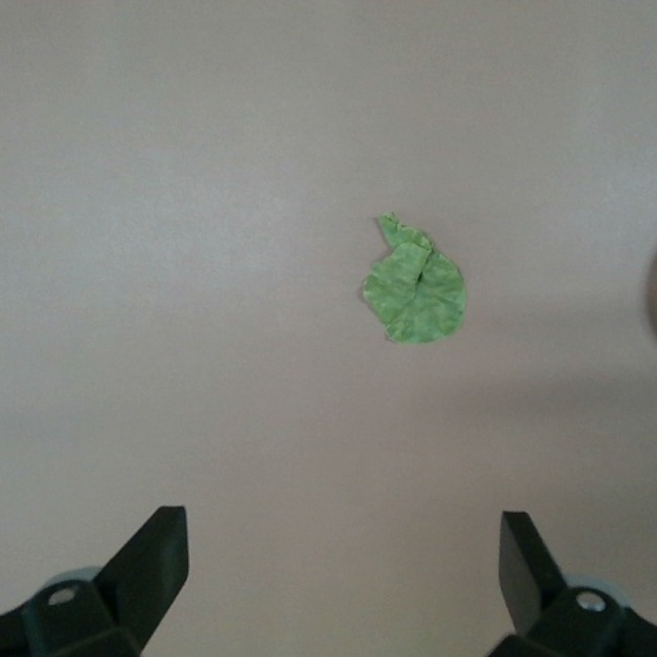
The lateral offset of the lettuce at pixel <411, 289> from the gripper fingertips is 5 centimeters to the right.
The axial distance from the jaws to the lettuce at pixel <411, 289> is 43 centimeters.
